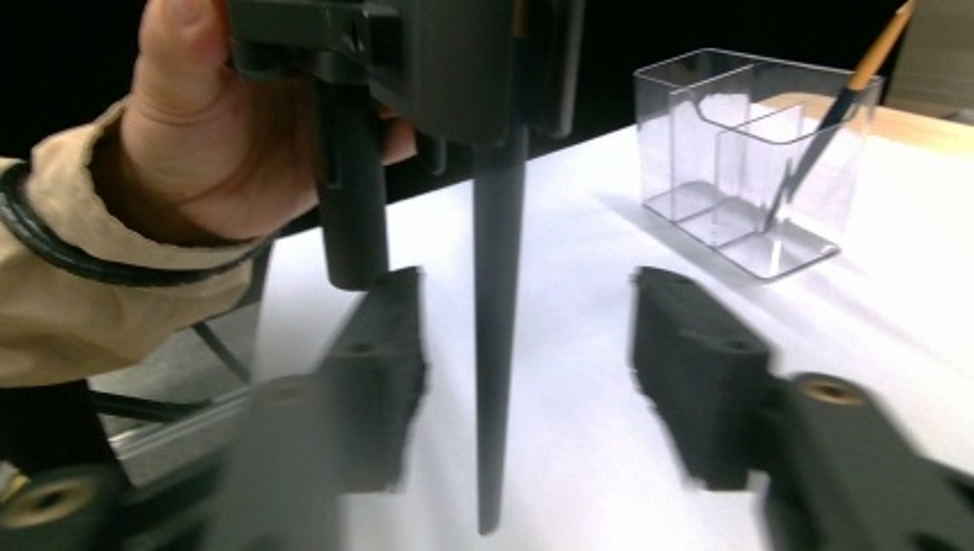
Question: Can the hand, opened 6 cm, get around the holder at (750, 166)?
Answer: no

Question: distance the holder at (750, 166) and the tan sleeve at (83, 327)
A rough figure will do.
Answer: Straight line: 34 cm.

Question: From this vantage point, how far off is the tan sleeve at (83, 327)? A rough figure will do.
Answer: The depth is 23 cm.

